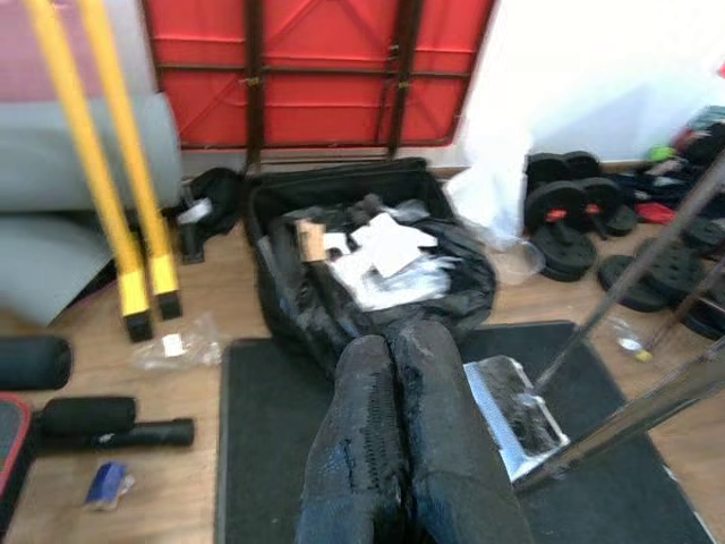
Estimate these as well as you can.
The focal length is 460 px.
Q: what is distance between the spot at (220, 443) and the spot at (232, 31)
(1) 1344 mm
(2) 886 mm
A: 2
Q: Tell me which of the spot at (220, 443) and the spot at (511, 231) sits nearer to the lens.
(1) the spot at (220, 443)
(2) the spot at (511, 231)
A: 1
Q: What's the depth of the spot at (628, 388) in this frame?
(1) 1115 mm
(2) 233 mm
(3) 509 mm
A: 1
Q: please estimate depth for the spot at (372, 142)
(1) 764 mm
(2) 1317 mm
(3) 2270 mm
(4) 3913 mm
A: 2
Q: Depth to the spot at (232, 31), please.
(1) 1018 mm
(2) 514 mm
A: 1
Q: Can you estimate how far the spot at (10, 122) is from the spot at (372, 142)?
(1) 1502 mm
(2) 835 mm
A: 2
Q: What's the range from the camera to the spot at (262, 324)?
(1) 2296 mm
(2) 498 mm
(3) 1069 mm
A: 3
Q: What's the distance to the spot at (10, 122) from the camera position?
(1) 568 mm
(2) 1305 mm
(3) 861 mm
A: 3
